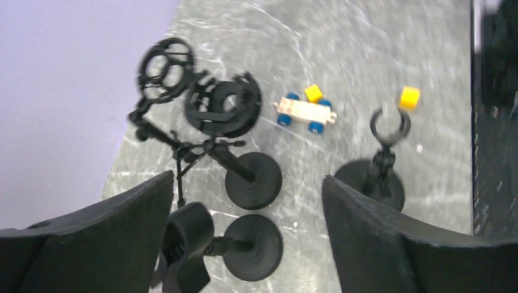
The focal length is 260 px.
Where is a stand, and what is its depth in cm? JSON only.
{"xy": [254, 175], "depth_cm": 48.6}
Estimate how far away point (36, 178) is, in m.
0.483
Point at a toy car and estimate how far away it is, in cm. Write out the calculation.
Position in the image: (294, 109)
Opposite edges: (275, 107), (335, 119)
Size in pixels = √((335 − 275)² + (119 − 107)²) = 61 px
Real size ≈ 11.4 cm
Depth = focal length × real size ÷ size in pixels = 260 × 11.4 ÷ 61 = 48.6 cm
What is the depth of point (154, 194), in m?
0.121
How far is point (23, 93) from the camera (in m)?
0.451
